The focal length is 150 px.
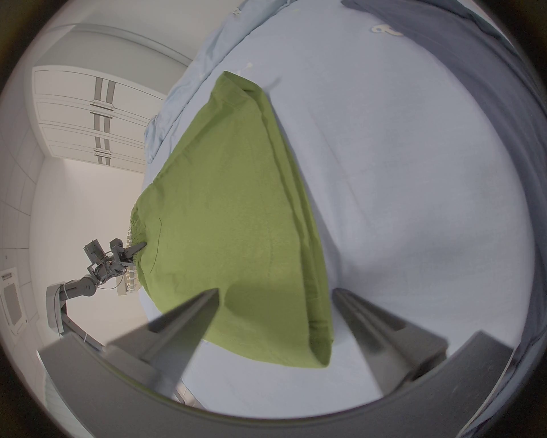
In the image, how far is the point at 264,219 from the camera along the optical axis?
11.1 centimetres

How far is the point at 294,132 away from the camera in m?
0.106

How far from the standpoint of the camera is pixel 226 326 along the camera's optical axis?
12.4 centimetres

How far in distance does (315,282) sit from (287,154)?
0.298 feet

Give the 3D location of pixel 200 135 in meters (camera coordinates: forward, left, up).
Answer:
(0.178, 0.103, 0.118)

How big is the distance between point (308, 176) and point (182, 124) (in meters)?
0.454

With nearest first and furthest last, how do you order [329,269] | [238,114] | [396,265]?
[396,265] < [329,269] < [238,114]

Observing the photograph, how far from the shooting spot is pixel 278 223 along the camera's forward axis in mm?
103

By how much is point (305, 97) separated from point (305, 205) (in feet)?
0.310

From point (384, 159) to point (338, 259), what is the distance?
6.2cm

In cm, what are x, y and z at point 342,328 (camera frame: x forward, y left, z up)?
(7.1, -4.2, -6.5)

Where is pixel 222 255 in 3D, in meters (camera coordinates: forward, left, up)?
(0.136, 0.049, -0.035)

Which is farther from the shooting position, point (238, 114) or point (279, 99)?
point (238, 114)

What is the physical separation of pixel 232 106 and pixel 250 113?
0.115 ft

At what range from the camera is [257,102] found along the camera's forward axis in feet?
0.430

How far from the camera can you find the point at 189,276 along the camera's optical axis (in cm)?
17.0

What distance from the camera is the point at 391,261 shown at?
61 mm

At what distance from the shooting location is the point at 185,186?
0.199 metres

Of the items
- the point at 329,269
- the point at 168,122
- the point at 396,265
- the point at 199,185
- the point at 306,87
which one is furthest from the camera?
the point at 168,122

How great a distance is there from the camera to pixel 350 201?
0.253 feet

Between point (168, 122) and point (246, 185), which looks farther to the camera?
point (168, 122)

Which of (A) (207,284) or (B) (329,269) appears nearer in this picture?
(B) (329,269)

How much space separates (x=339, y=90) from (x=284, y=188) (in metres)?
0.089
